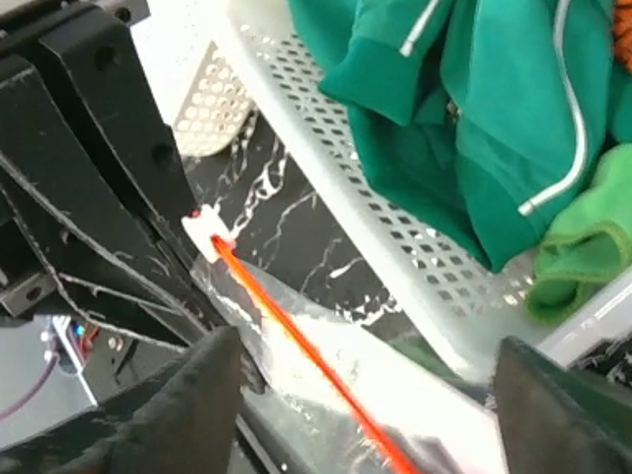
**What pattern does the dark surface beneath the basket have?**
White marble-like veins

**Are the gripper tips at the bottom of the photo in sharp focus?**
No, the dark gripper tips at the bottom look blurry.

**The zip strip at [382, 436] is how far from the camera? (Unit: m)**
0.166

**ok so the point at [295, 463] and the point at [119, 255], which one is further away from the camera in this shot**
point at [295, 463]

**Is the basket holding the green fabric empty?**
No, there are green cloth items in it.

